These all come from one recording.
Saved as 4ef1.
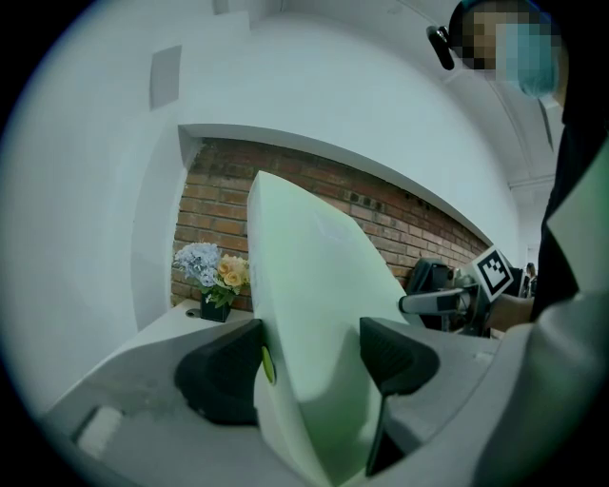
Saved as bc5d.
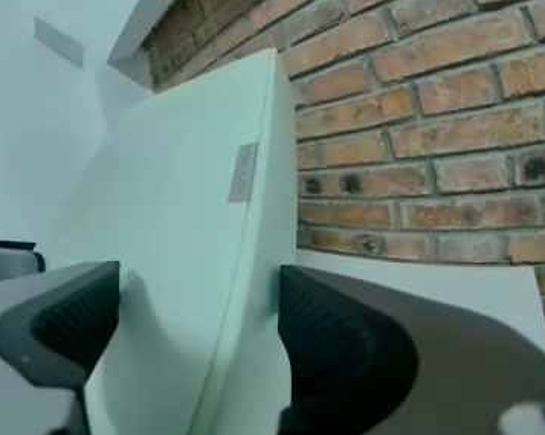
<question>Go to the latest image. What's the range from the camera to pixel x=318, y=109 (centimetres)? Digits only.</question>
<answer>39</answer>
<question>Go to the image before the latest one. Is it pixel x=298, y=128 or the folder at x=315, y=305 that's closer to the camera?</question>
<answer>folder at x=315, y=305</answer>
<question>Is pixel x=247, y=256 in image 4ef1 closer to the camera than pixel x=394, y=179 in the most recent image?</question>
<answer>Nope</answer>
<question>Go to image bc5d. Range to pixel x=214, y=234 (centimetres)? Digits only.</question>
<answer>10</answer>
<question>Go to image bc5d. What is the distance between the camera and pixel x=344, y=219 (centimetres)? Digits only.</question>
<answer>46</answer>
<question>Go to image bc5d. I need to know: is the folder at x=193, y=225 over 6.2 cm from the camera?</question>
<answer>Yep</answer>
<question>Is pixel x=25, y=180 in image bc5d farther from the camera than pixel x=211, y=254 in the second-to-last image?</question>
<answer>Yep</answer>
